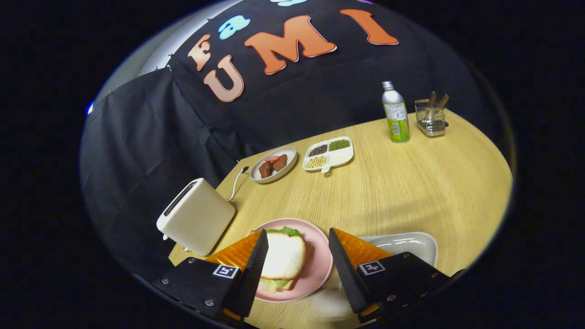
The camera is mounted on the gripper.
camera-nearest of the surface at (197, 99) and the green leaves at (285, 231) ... green leaves at (285, 231)
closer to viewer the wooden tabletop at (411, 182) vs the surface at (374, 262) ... surface at (374, 262)
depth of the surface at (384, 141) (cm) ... 37.7
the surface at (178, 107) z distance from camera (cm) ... 77.3
